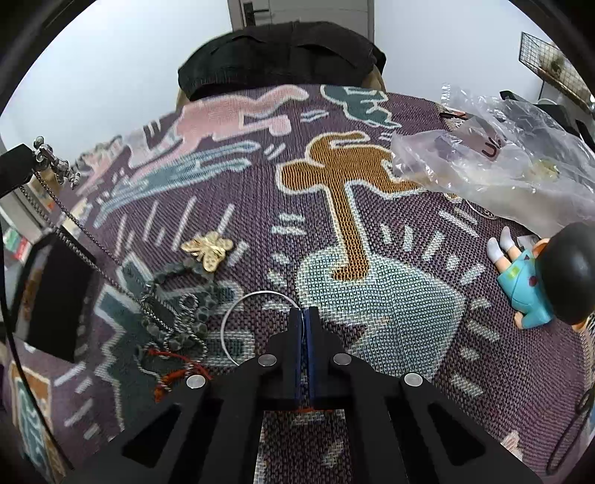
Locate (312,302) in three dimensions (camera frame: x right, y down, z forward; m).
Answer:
(0.007, 0.027, 0.135)

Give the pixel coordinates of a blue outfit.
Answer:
(528, 283)

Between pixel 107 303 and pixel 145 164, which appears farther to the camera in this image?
pixel 145 164

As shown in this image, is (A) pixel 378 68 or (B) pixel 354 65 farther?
(A) pixel 378 68

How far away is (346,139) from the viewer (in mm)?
231

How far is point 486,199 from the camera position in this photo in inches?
4.59

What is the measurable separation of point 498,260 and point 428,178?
0.086 meters

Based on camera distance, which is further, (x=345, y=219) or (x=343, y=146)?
(x=343, y=146)

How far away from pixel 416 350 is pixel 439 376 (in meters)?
0.023

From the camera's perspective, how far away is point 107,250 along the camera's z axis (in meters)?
0.176

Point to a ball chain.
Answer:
(186,303)

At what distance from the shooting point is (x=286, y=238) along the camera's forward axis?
6.40 inches

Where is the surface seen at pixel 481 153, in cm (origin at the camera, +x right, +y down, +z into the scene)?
(17.6, -10.0, 15.6)

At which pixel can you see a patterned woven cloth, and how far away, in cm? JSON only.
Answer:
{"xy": [372, 298], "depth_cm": 13.3}

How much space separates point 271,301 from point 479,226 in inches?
7.21

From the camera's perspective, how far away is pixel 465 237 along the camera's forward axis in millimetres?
151

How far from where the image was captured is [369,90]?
0.281 m

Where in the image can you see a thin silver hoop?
(238, 312)

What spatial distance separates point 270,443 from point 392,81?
154.1cm

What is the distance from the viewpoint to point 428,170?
149mm

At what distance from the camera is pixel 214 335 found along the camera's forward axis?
0.128 metres

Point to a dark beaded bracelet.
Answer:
(200, 316)

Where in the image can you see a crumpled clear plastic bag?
(494, 167)
